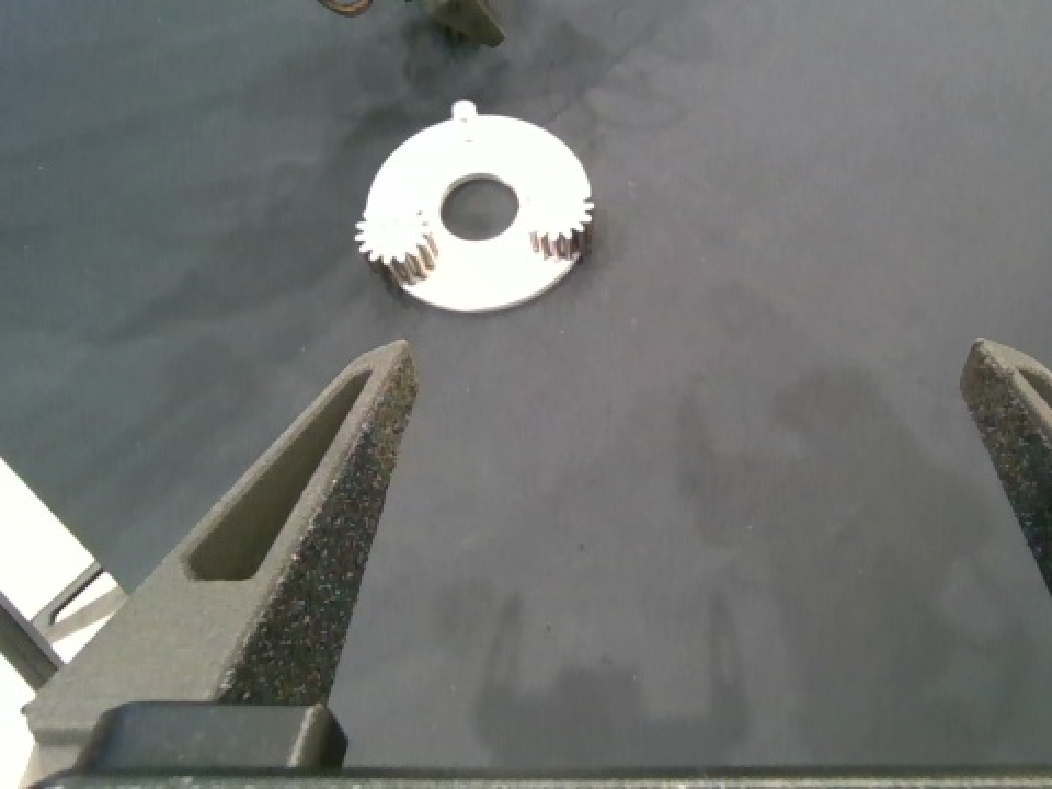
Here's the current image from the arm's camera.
[request] I'm curious how wide the disc is. (in cm)
[reply] 13.8 centimetres
[request] What's the camera's distance to the disc (cm)?
[reply] 44.6 centimetres
